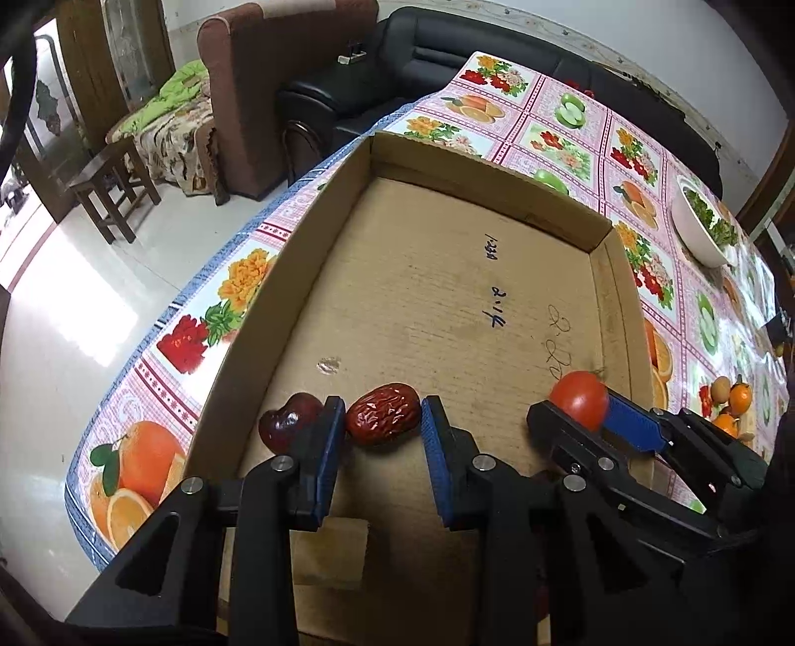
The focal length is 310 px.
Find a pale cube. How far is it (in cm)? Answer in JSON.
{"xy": [328, 552], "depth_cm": 8.6}
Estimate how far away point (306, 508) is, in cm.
6.5
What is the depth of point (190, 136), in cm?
100.9
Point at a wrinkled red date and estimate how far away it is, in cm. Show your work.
Pixel: (383, 415)
Opposite edges: (373, 389), (393, 439)
Size in the image = sqrt((393 - 373)^2 + (439 - 389)^2) = 54 px
Real size ≈ 2.2 cm
Depth = focal length * real size / size in the image = 310 * 2.2 / 54 = 12.6 cm
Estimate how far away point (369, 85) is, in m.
0.974
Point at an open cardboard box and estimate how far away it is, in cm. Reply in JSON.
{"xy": [447, 279], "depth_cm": 17.6}
